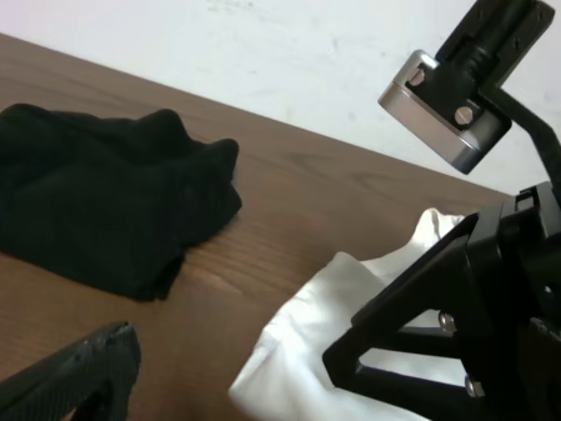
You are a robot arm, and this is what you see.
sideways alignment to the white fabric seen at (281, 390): left 3 cm
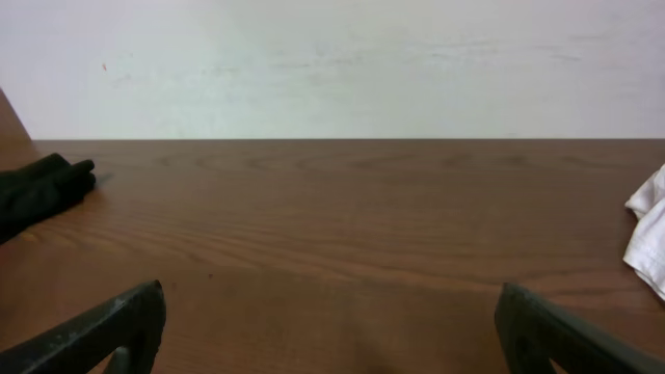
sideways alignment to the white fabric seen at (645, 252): right 27 cm
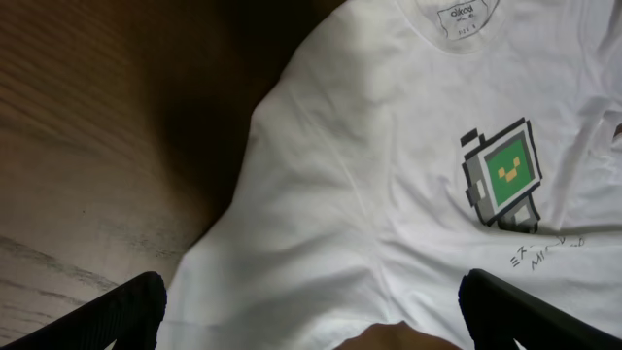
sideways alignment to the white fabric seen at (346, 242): right 3 cm
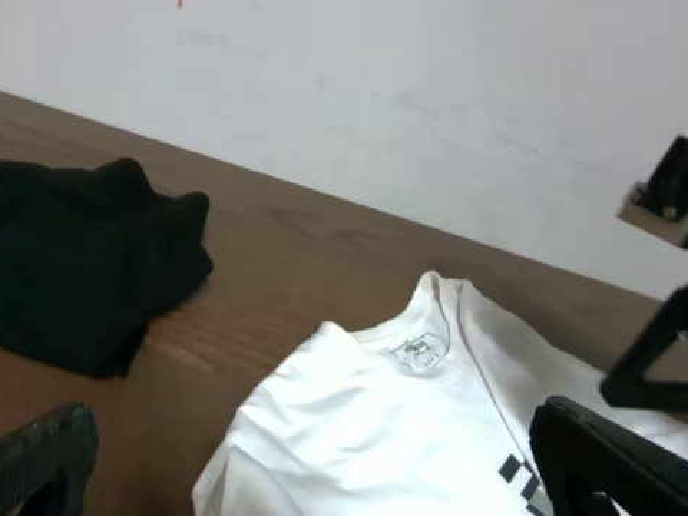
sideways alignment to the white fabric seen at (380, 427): right 4 cm
